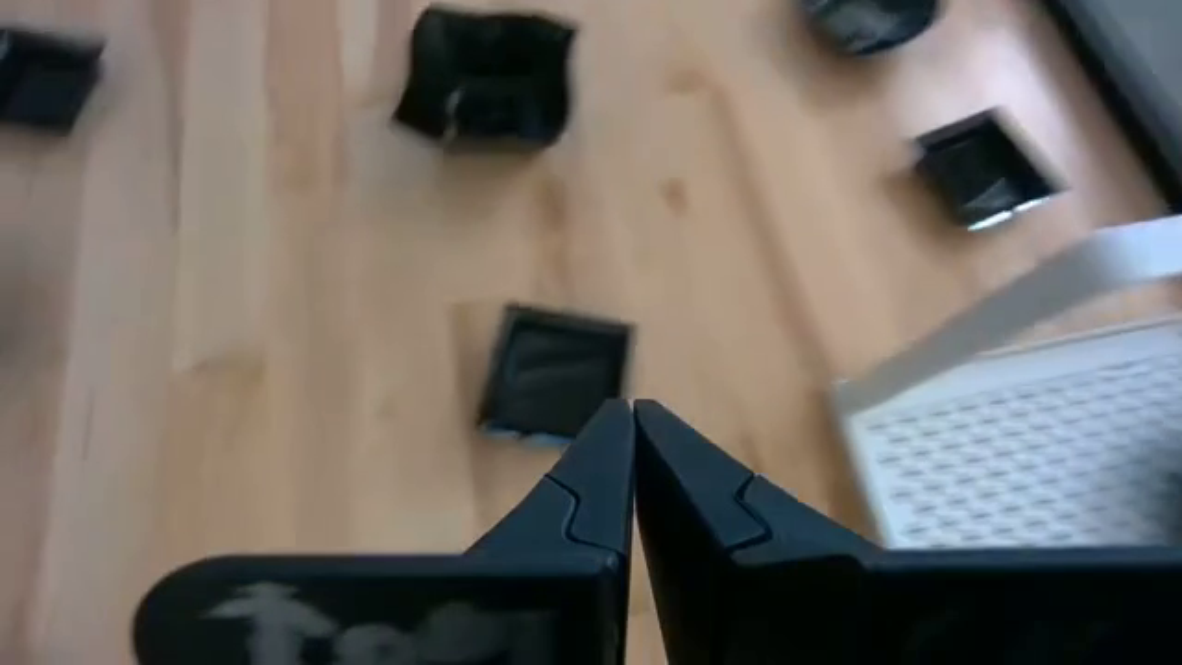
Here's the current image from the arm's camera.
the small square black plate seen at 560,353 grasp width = 6.0cm
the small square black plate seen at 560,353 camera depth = 28.1cm
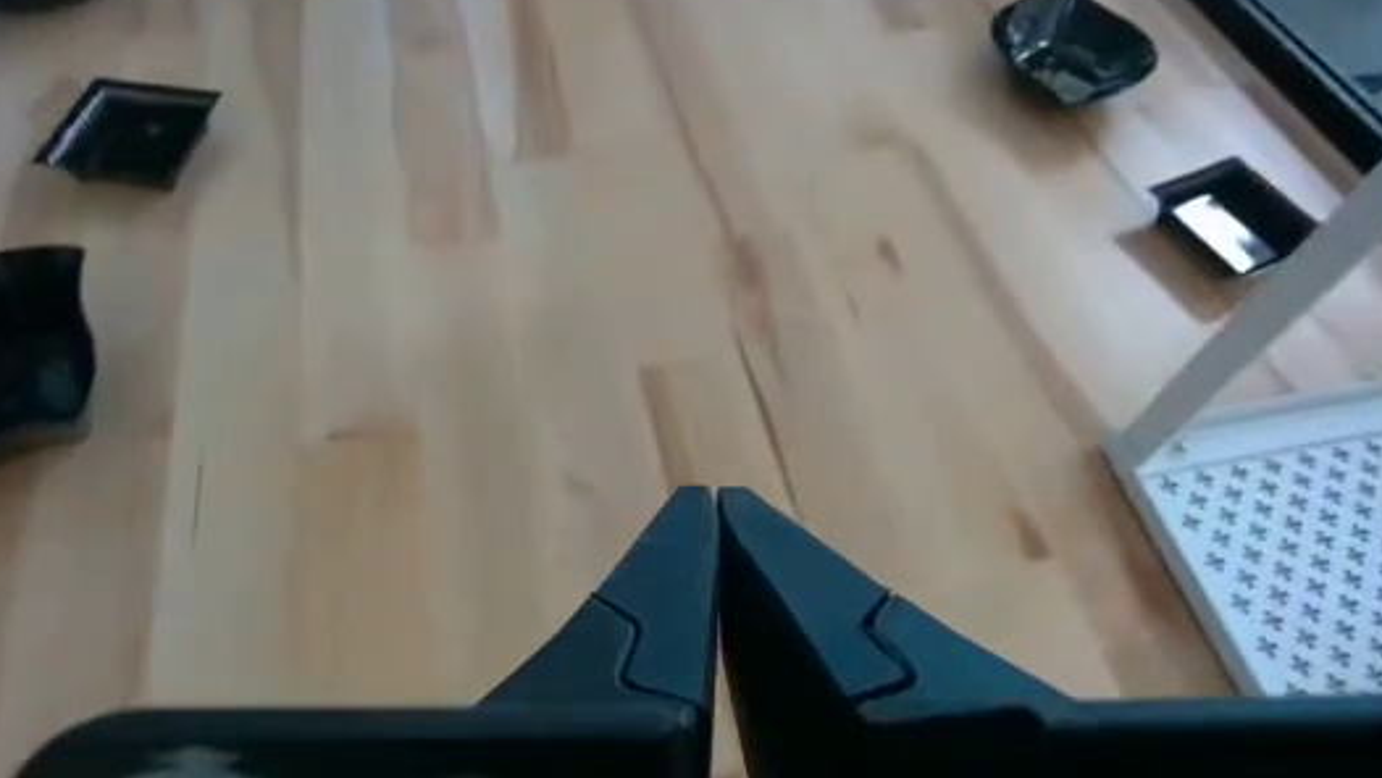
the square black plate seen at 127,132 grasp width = 6.6cm
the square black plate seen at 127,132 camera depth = 39.6cm
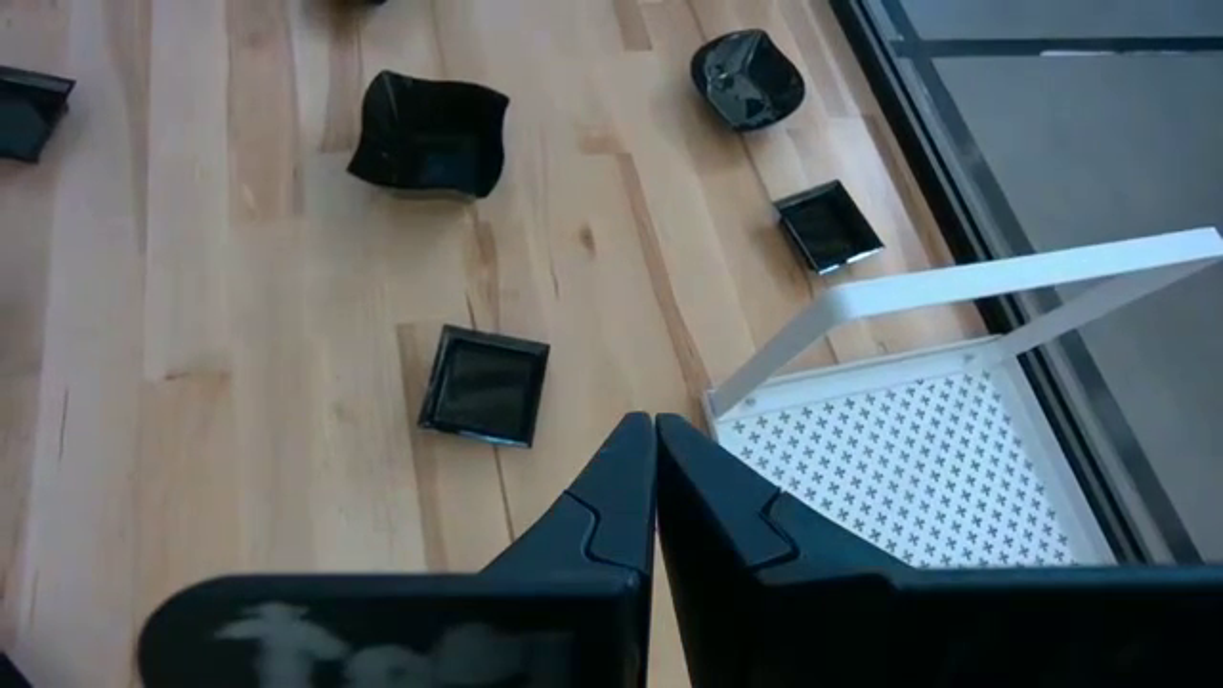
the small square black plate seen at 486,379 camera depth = 35.4cm
